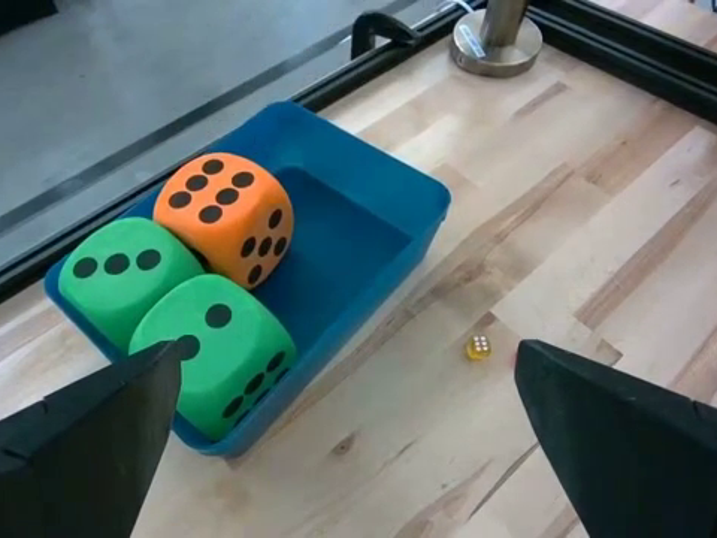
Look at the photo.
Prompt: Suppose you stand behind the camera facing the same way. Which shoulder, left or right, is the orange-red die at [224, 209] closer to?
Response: left

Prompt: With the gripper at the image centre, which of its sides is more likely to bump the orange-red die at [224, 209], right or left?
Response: left

